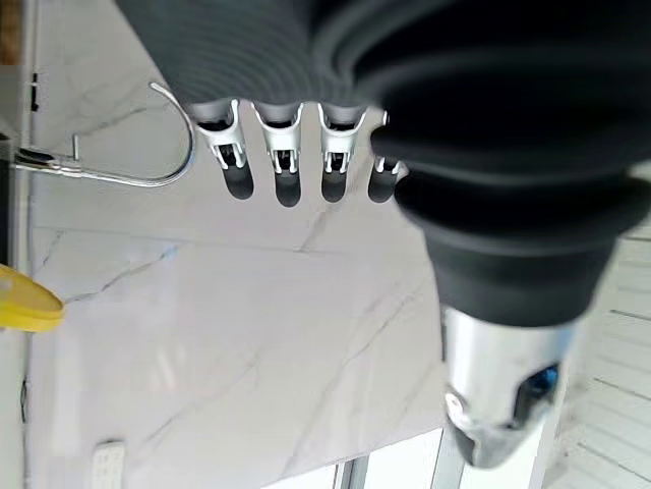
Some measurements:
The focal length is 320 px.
how far away is pixel (535, 163) from the camera in this shot
[cm] Digits only. Answer: 4.5
how far away is pixel (200, 454) from the camera in this shot
[cm] Digits only. Answer: 92.0
how far away is pixel (396, 414) from the camera in this shot
[cm] Digits only. Answer: 132.9
how far away is pixel (133, 243) from the camera in this shot
[cm] Digits only. Answer: 76.0
how far away is pixel (200, 224) from the camera in this shot
[cm] Digits only. Answer: 83.4
how far away is pixel (297, 390) from the camera in this shot
[cm] Digits only. Answer: 105.5
